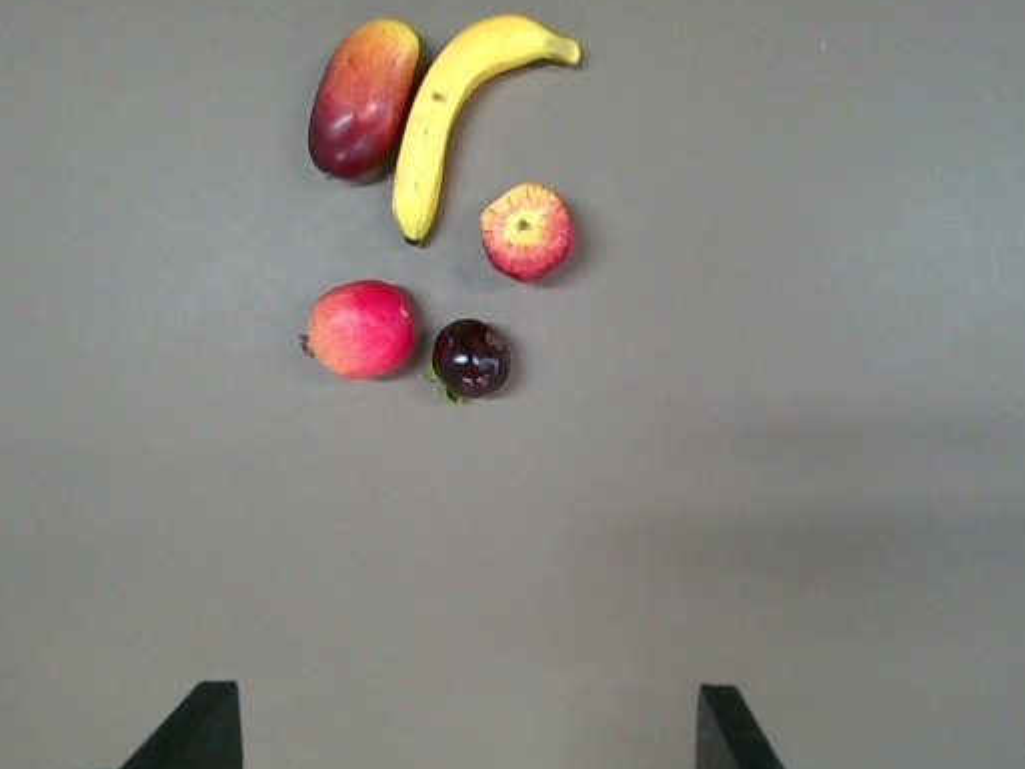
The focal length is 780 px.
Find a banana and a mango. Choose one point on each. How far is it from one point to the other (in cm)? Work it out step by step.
Banana: pixel (499, 43), depth ~ 56.4 cm
Mango: pixel (365, 87), depth ~ 55.7 cm
Difference across the image ~ 10.3 cm
Depth difference = 56.4 - 55.7 = 0.7 cm
Straight-line distance = sqrt(difference across the image**2 + depth difference**2) = sqrt(10.3**2 + 0.7**2) = 10.3 cm
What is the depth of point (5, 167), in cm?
64.0
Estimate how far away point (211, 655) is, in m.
0.680
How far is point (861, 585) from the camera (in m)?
0.622
